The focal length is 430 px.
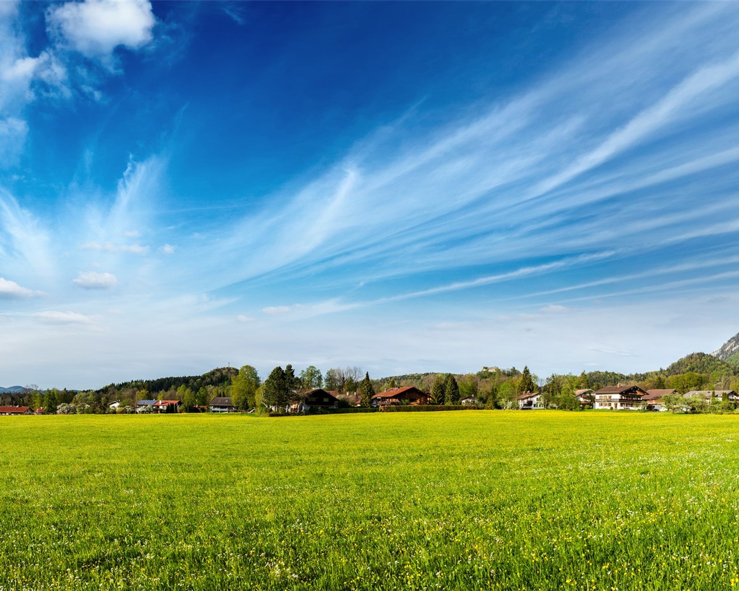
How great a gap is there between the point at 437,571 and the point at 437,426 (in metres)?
60.4

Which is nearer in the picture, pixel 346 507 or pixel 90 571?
pixel 90 571

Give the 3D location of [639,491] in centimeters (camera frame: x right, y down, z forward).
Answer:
(844, 613, 1347)

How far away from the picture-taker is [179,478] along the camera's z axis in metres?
22.8

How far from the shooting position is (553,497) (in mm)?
13602

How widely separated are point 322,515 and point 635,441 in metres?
31.1

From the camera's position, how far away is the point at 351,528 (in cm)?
1140

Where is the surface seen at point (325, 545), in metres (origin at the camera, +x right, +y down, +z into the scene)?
(-1.04, 5.90, 10.19)

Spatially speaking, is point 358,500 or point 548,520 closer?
point 548,520

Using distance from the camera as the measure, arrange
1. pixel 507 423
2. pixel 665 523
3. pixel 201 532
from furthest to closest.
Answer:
pixel 507 423 > pixel 201 532 > pixel 665 523

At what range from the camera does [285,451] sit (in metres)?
35.4

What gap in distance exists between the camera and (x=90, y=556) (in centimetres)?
1055

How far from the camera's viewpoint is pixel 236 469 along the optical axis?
1019 inches

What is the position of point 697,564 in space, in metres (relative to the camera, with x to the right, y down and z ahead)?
(5.55, 4.54, 7.28)

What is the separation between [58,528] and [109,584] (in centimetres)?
678

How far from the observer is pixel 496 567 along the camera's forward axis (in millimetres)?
7922

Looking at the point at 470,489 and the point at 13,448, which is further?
the point at 13,448

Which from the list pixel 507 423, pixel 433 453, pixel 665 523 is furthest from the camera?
pixel 507 423

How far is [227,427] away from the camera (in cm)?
7300

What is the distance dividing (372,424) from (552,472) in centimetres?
5795

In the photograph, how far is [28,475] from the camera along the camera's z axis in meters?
26.4

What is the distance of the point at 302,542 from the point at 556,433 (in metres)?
46.5

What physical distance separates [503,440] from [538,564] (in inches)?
1409
